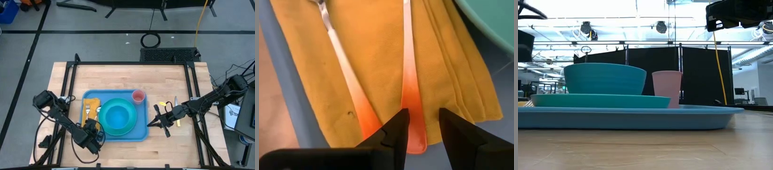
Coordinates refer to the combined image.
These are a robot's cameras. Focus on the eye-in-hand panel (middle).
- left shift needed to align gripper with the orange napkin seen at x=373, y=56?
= yes
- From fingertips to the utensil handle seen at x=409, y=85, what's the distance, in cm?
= 2.3
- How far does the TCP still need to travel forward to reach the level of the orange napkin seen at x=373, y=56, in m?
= 0.025
